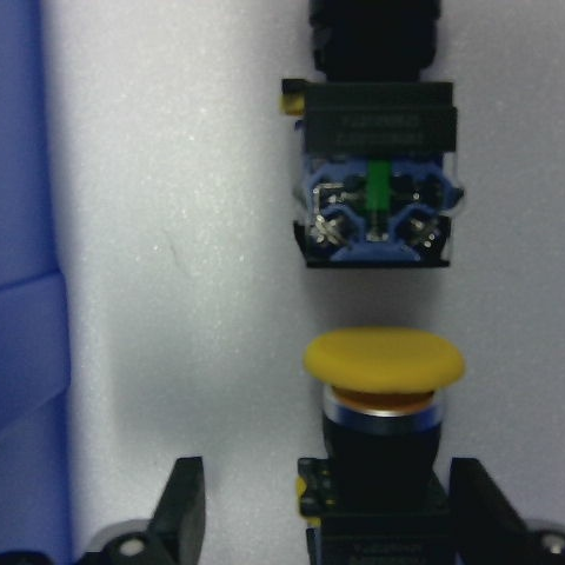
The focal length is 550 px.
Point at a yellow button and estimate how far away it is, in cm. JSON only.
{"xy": [363, 359], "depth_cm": 13.1}
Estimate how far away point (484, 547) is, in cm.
12.4
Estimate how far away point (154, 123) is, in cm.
14.4
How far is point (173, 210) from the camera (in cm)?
14.8
